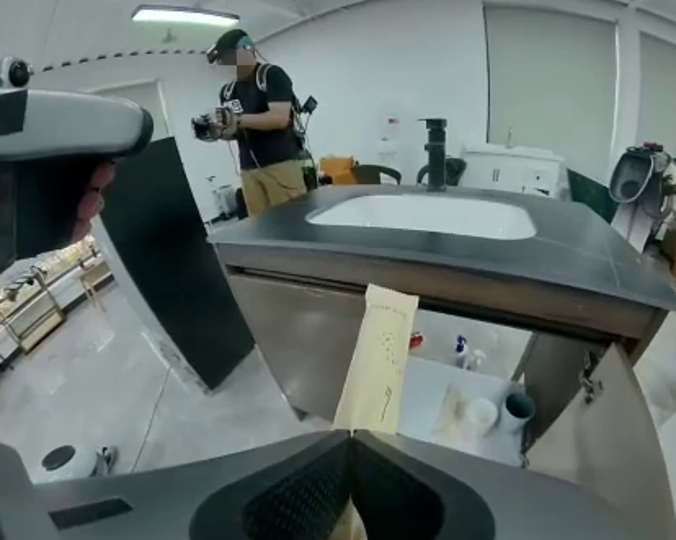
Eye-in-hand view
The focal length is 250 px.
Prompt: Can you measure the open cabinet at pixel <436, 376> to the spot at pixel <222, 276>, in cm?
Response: 97.2 cm

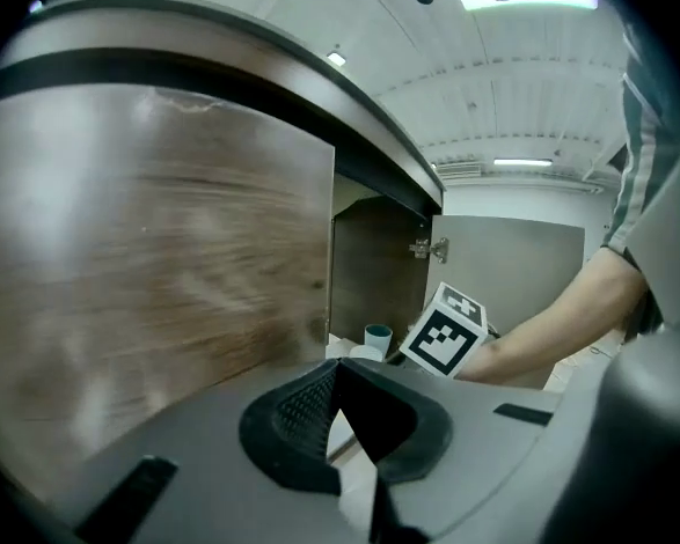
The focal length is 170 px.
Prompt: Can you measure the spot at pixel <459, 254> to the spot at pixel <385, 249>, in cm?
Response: 21.8 cm

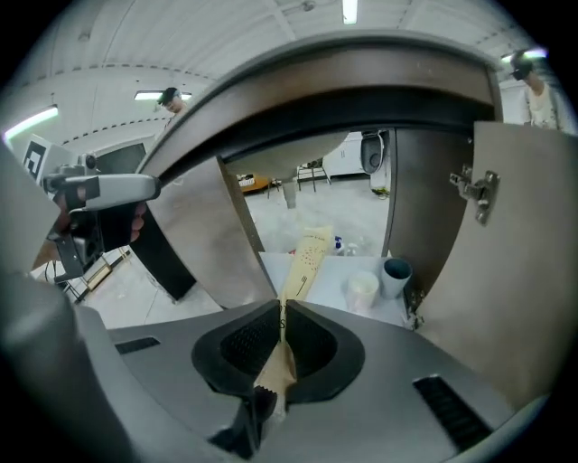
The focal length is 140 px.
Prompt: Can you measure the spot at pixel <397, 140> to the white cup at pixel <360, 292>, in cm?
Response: 48.6 cm

